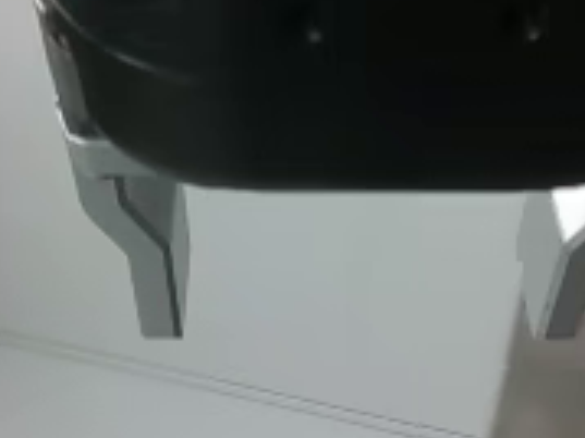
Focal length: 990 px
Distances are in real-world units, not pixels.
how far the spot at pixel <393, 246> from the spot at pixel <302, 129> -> 4.4 feet.
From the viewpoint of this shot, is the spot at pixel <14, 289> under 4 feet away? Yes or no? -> No.
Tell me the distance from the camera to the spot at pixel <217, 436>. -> 5.0 feet.
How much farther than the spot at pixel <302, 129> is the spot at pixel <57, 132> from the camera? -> 4.7 feet.
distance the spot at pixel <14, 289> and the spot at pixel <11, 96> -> 1.1 feet.
